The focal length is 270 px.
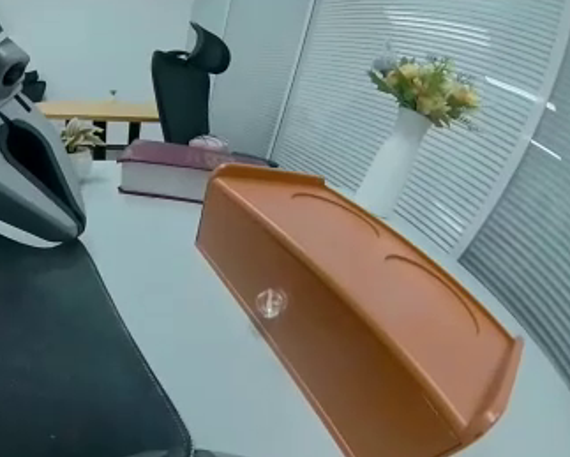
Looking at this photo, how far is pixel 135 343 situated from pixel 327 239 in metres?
0.144

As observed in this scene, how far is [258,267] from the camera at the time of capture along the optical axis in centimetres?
18.5

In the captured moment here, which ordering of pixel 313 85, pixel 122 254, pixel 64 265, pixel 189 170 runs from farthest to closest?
pixel 313 85 → pixel 189 170 → pixel 122 254 → pixel 64 265

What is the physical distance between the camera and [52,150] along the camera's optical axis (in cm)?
15.4

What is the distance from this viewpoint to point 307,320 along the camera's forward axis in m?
0.151

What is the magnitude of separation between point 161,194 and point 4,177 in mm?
230

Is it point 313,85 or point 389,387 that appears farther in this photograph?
point 313,85

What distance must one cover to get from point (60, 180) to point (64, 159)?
0.074ft

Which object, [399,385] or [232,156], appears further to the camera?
[232,156]

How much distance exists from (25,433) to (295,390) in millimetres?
157

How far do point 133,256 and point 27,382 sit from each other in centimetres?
13.7

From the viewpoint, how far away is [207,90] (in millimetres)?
1235

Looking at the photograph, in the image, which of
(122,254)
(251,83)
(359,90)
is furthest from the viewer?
(251,83)

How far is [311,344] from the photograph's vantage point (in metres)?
0.147

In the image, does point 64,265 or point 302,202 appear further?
point 302,202

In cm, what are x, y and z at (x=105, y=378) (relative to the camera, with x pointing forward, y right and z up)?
(10.1, -9.2, -7.5)

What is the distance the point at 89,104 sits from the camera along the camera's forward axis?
1251mm

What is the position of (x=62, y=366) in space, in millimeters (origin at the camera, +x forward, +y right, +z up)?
(94, -116, -67)

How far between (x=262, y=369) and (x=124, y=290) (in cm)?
11.4

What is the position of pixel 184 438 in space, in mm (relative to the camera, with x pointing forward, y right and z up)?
(98, -45, -104)

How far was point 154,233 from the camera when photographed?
24.8cm

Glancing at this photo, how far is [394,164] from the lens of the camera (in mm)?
619

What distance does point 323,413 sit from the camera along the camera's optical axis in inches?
5.27
